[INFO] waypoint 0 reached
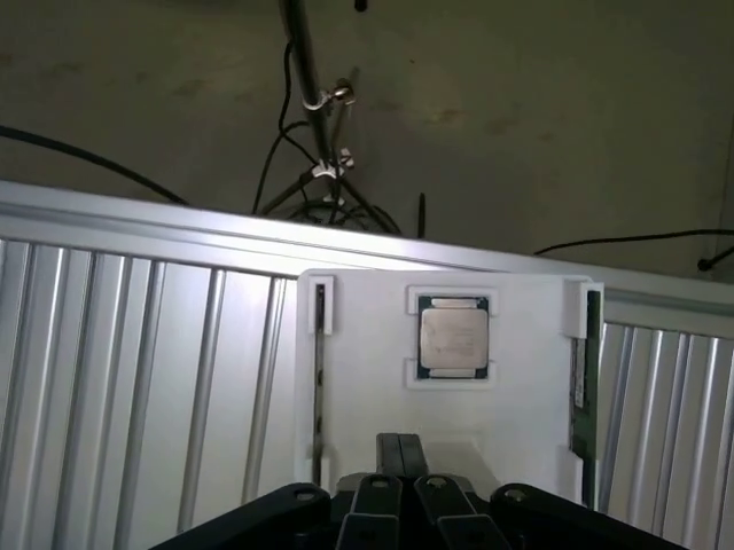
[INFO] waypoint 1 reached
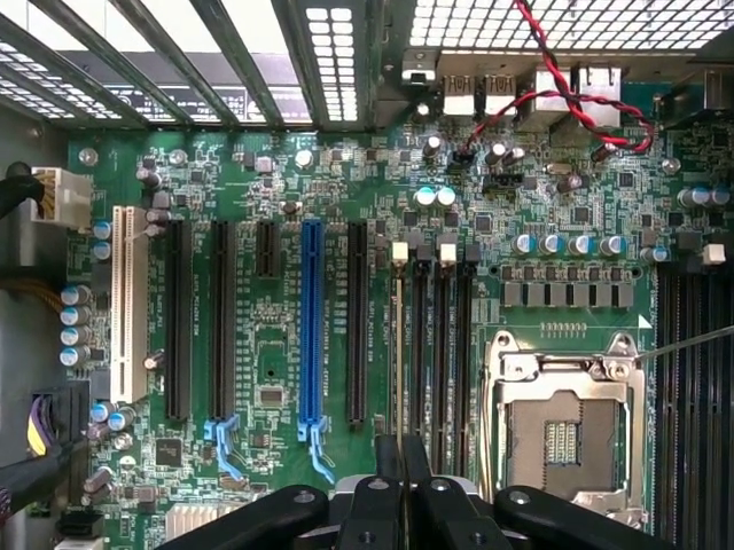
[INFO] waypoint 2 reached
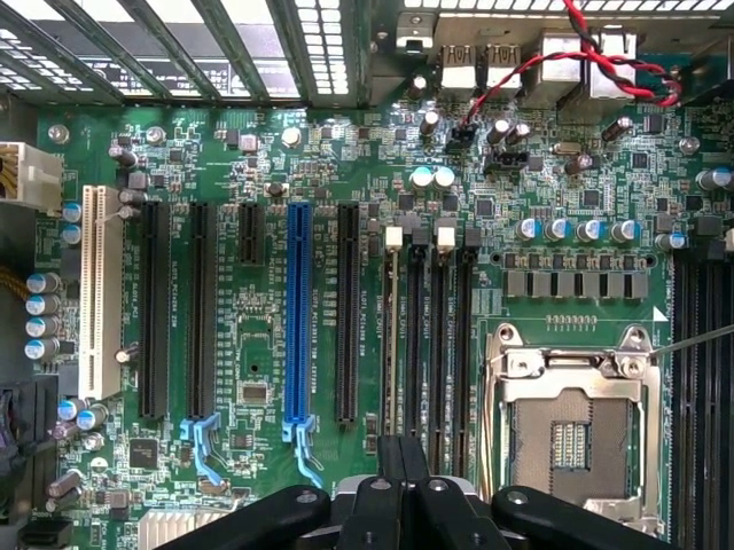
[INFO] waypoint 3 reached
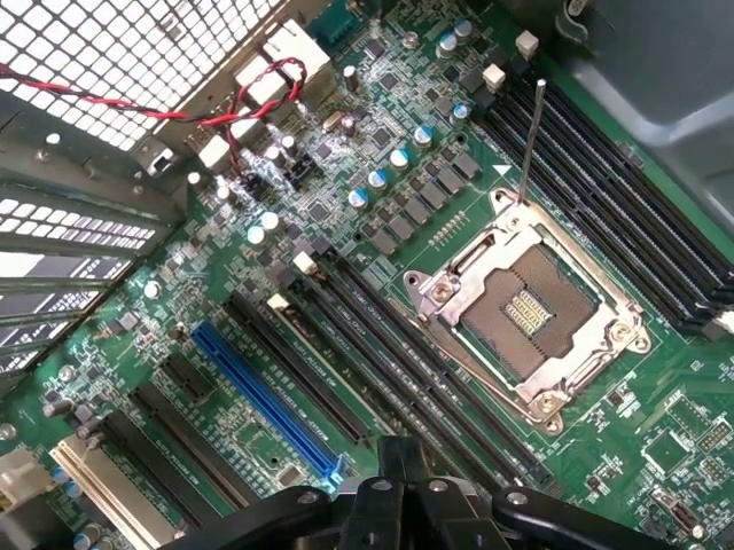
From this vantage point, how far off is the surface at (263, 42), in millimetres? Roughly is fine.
184 mm.

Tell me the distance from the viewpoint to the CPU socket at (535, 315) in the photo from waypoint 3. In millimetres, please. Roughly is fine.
209 mm.

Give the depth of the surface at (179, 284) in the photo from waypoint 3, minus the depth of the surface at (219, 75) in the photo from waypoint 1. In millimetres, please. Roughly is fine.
41 mm.

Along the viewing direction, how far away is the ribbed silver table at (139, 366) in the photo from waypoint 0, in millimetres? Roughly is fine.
293 mm.

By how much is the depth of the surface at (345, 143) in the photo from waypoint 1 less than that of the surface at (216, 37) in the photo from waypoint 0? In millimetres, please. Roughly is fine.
941 mm.

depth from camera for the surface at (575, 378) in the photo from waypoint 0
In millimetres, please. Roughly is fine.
293 mm.

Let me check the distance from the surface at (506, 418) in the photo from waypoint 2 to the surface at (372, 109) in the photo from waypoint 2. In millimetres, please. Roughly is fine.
144 mm.

